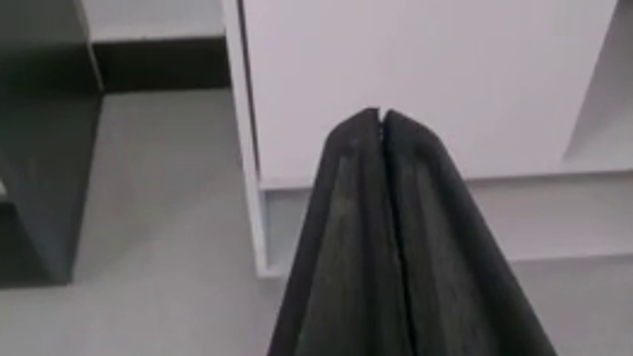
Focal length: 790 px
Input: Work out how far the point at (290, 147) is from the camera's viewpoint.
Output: About 572 millimetres.
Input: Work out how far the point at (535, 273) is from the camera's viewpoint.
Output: About 714 millimetres.
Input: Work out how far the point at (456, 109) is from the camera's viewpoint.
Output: About 555 millimetres.
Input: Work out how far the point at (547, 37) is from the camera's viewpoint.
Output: About 508 millimetres.
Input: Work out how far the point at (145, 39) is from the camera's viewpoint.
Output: About 816 millimetres.
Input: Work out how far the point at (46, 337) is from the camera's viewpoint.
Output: About 675 millimetres.
